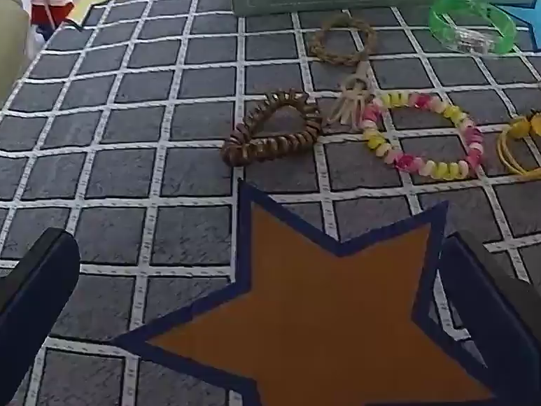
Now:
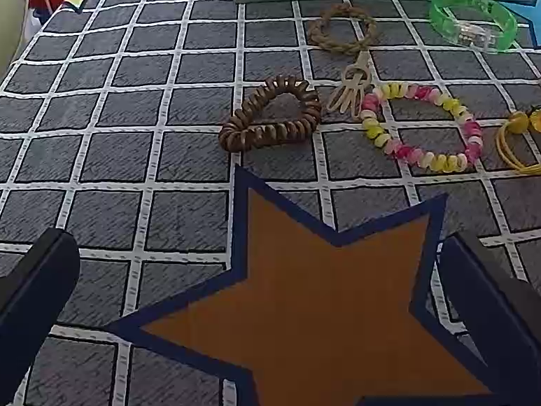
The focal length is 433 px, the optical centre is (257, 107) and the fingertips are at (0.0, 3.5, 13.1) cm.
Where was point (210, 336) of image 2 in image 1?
[215, 348]
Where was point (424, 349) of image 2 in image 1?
[427, 356]
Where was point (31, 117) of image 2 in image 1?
[36, 136]
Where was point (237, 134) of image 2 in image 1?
[239, 148]
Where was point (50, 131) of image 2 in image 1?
[54, 149]
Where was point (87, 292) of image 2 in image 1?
[93, 307]
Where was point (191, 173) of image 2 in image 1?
[194, 188]
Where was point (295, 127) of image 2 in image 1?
[296, 139]
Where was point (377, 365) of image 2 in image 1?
[381, 373]
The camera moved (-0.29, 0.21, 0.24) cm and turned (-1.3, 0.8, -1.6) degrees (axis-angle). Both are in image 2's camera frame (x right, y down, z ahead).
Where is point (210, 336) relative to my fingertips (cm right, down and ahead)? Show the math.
In image 1: (215, 348)
Lens distortion: too large to triangulate
Depth ≈ 14.9 cm
Right of the camera ≈ -1.8 cm
Down from the camera ≈ 8.8 cm
From the fingertips = (right, down, depth) − fingertips = (-1.8, 8.8, 14.9) − (0.0, 3.5, 13.1) = (-1.8, 5.3, 1.8) cm
Between the fingers? no
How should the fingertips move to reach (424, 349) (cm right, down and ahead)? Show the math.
In image 1: (427, 356)
Lens distortion: too large to triangulate
Depth ≈ 13.9 cm
Right of the camera ≈ 6.5 cm
Down from the camera ≈ 9.3 cm
From the fingertips = (right, down, depth) − fingertips = (6.5, 9.3, 13.9) − (0.0, 3.5, 13.1) = (6.5, 5.8, 0.8) cm
Between the fingers? no
